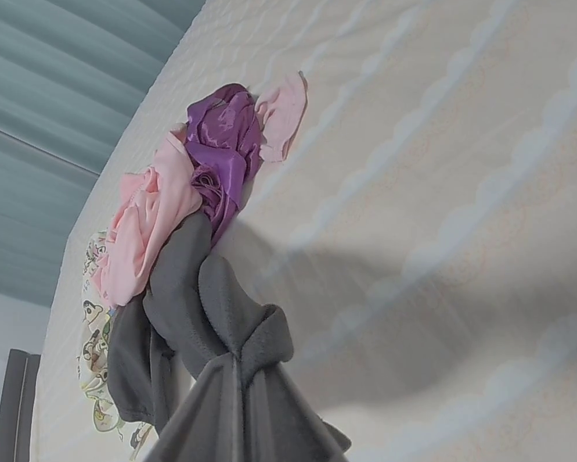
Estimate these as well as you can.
### Distance of the spot at (331, 376) from the lens (cm)? Reply in plain English.
It's roughly 18 cm from the lens.

### which of the spot at (191, 247) and the spot at (77, 46) does the camera see from farther away
Reply in plain English.
The spot at (77, 46) is further away.

### From this vantage point, how far off is the spot at (288, 83) (cm)? Reply in plain English.
Approximately 30 cm.

### How far are the spot at (331, 376) and the spot at (120, 269) from each other (cm)? Reply in plain English.
The distance is about 24 cm.

### What's the depth to the spot at (120, 269) (cm)? Reply in plain English.
Close to 30 cm.

### 310 cm: is the spot at (94, 107) farther than that from the camera?
No

### Work out how far the spot at (261, 161) is from the camera's viewpoint. In cm, please. Reply in plain English.
Looks like 31 cm.

### How far do you reckon the spot at (191, 247) is from the spot at (94, 107) (cm)? Reply in plain English.
approx 158 cm

